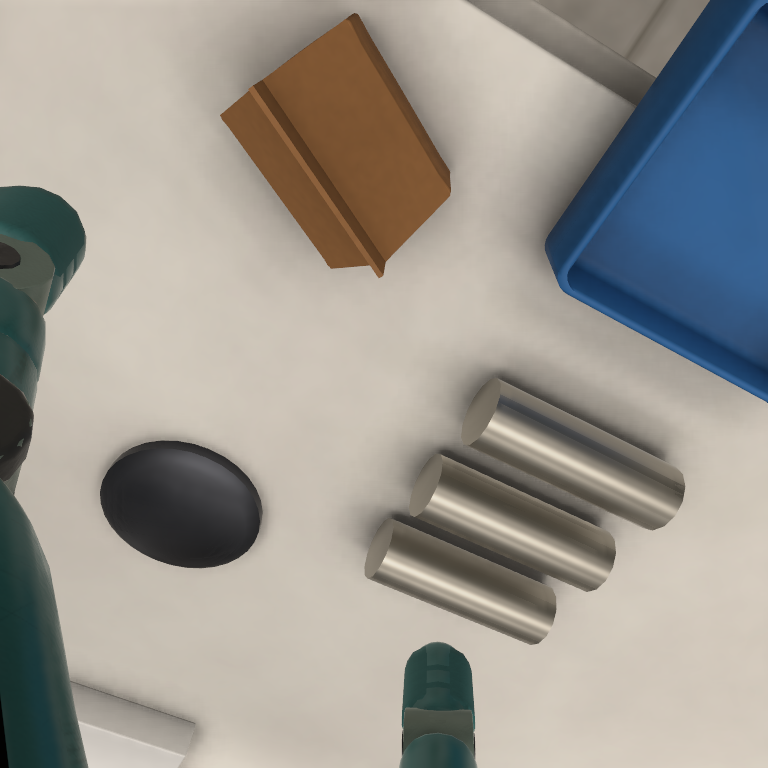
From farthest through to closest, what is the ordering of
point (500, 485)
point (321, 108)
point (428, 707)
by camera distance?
1. point (500, 485)
2. point (321, 108)
3. point (428, 707)

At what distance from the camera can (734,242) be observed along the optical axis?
1.020 ft

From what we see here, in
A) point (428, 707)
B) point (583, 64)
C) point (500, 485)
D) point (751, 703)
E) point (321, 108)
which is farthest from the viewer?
point (751, 703)

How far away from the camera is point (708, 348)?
1.047 ft

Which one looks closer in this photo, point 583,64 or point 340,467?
point 583,64

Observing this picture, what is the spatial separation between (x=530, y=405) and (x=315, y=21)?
20.6 cm

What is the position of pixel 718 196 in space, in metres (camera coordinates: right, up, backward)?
(0.154, 0.086, -0.300)

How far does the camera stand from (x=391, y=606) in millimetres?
470

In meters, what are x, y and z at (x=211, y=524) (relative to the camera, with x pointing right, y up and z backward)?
(-0.111, -0.090, -0.418)

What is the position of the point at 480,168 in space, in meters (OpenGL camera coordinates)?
(0.045, 0.100, -0.304)

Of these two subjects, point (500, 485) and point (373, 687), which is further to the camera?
point (373, 687)

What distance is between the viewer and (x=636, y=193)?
0.302m

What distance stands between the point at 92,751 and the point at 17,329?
1.930ft

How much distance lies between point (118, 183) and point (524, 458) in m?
0.246

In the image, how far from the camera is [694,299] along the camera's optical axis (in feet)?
1.074

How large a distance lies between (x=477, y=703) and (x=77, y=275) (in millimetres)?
433

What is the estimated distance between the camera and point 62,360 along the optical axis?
1.233ft

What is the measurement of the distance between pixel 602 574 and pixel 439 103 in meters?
0.276

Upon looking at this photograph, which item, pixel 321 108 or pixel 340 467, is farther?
pixel 340 467

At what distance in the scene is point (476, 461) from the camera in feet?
1.297

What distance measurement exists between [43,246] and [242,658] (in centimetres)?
47.8

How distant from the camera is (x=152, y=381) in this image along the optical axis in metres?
0.379

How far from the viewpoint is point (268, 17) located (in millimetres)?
277
